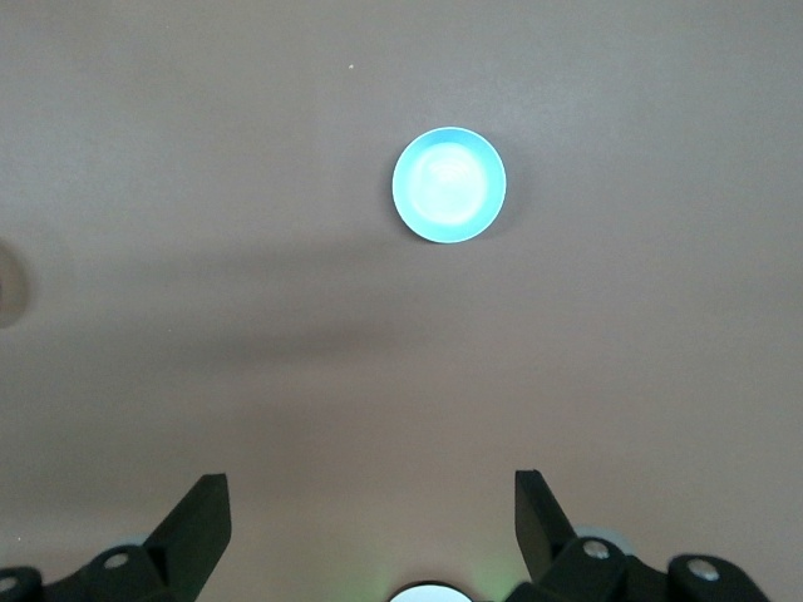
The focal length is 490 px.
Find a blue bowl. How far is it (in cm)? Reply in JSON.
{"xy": [449, 182], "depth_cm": 54.7}
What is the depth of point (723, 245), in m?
0.554
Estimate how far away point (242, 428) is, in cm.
63.9
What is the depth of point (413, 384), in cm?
61.3
